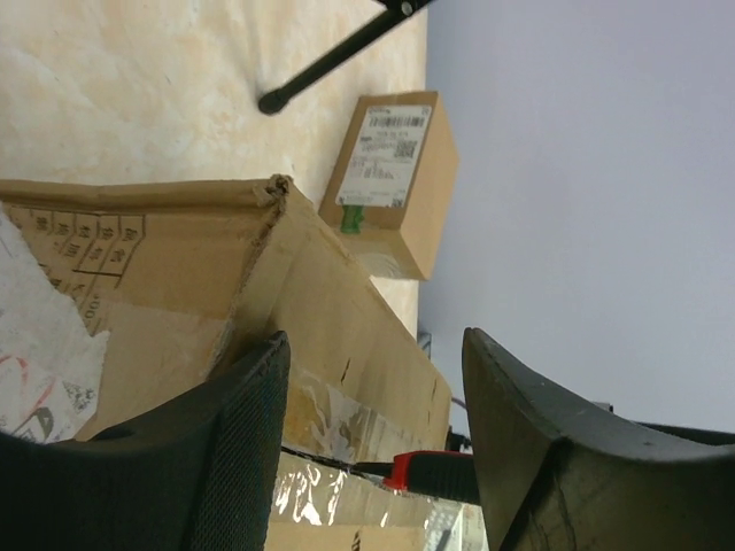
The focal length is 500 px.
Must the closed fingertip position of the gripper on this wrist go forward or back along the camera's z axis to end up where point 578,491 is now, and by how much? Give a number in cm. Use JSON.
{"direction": "back", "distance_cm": 8.4}

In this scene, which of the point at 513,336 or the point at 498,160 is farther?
the point at 513,336

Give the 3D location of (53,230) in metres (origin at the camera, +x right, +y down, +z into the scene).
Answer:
(-0.117, -0.017, 0.185)

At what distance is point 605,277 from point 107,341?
0.759 meters

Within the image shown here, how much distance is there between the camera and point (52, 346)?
0.164m

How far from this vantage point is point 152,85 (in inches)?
12.42

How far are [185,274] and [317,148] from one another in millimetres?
377

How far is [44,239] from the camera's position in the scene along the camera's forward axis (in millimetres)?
185

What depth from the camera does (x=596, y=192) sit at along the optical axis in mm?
744

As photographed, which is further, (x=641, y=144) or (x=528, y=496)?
(x=641, y=144)

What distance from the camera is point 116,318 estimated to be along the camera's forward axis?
0.515 feet

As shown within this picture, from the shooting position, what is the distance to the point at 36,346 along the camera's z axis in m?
0.166

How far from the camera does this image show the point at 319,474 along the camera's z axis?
187 millimetres

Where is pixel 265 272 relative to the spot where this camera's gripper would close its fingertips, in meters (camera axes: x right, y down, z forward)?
(-0.033, -0.020, -0.003)

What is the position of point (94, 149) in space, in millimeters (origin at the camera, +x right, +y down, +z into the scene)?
(-156, -72, 284)

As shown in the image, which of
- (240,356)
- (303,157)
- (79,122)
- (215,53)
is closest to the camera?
(240,356)

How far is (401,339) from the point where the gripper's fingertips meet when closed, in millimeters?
101

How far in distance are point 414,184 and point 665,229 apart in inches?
17.60

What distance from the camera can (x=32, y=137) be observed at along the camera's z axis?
253mm

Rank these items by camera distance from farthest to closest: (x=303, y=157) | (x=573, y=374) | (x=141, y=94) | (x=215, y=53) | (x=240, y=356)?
(x=573, y=374) → (x=303, y=157) → (x=215, y=53) → (x=141, y=94) → (x=240, y=356)

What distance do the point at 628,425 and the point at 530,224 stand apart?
758 millimetres

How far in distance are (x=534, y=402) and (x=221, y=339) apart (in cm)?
8.4

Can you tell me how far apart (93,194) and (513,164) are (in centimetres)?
70.9

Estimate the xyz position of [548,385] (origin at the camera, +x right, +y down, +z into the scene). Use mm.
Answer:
(37, 22, 100)

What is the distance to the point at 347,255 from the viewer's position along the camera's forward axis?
0.187m

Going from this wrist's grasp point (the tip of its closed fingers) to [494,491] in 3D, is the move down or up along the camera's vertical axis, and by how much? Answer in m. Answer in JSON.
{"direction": "down", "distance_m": 0.028}

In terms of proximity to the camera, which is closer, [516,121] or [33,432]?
[33,432]
